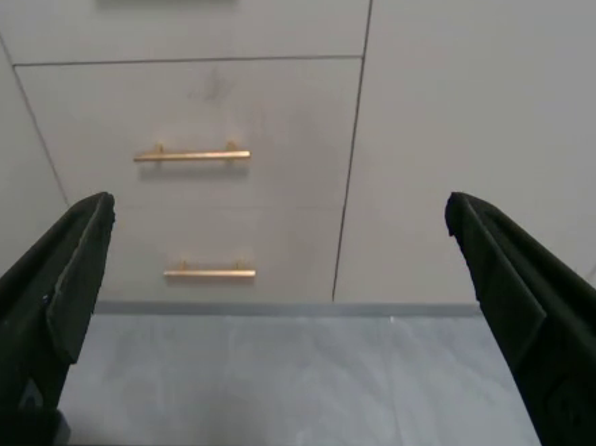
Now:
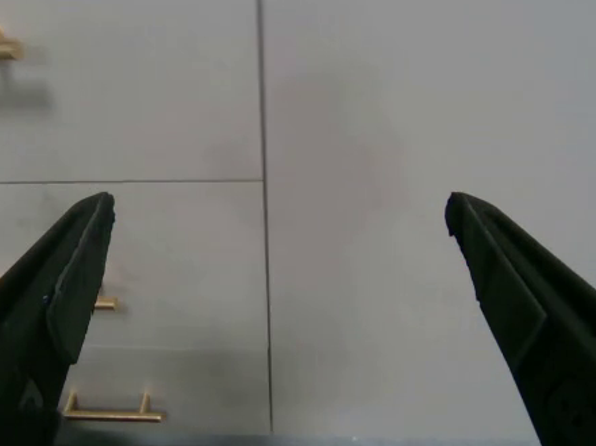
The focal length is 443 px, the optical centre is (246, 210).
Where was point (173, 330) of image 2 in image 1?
[272, 189]
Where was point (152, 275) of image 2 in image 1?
[267, 134]
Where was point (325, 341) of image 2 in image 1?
[381, 193]
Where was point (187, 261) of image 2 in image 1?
[294, 121]
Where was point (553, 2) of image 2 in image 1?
out of view
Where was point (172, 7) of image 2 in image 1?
out of view
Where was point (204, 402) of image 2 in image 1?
[282, 267]
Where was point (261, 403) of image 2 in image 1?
[326, 266]
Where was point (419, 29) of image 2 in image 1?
out of view
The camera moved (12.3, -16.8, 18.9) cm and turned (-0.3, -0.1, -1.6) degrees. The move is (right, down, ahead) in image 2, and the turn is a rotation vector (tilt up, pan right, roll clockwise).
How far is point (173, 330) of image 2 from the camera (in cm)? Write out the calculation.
In image 1: (272, 189)
Lens distortion: small
With the camera's turn undone = (272, 189) rotated by (0.3, 0.1, 1.6) degrees = (273, 187)
Parallax in y = 187 - 330 = -143 px
Pixels from centre = 187 - 210 = -23 px
Depth = (focal length · move down - pixels from centre · move ahead) / parallax = (443 · (-16.8) - (-23) · 18.9) / (-143) = (-7442.4 - (-434.7)) / (-143) = -7007.7 / (-143) = 49.0 cm
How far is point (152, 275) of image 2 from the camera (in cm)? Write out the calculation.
In image 1: (267, 134)
Lens distortion: small
With the camera's turn undone = (267, 134) rotated by (0.3, 0.1, 1.6) degrees = (270, 132)
Parallax in y = 132 - 275 = -143 px
Pixels from centre = 132 - 210 = -78 px
Depth = (focal length · move down - pixels from centre · move ahead) / parallax = (443 · (-16.8) - (-78) · 18.9) / (-143) = (-7442.4 - (-1474.2)) / (-143) = -5968.2 / (-143) = 41.7 cm
